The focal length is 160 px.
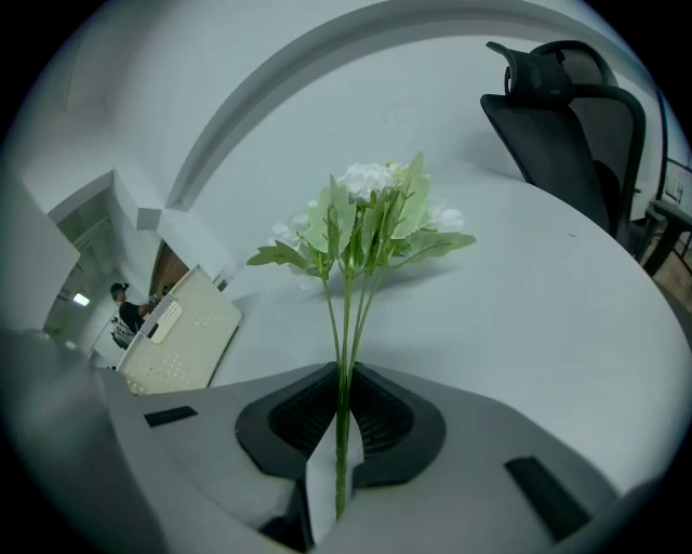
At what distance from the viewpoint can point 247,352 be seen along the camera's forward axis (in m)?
0.224

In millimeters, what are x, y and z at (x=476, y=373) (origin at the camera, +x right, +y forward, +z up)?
(91, 86, -65)

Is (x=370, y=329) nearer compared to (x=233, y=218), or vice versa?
(x=370, y=329)

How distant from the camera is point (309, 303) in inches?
9.55

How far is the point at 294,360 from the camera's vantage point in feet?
0.573

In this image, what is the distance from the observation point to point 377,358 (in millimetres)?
134

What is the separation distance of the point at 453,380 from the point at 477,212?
0.260 m

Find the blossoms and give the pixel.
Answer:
(368, 205)

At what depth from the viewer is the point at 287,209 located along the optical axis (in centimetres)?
92.5

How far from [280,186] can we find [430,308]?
3.284 ft

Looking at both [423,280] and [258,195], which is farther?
[258,195]

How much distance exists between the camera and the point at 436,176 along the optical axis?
43.5cm

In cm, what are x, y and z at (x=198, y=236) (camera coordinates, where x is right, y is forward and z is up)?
(-126.7, 110.7, 38.1)

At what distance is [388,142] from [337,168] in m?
0.275

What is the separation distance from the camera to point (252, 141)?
66.1 centimetres

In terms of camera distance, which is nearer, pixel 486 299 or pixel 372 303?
pixel 486 299

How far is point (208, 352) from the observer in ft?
0.715

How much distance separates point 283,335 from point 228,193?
1179 mm
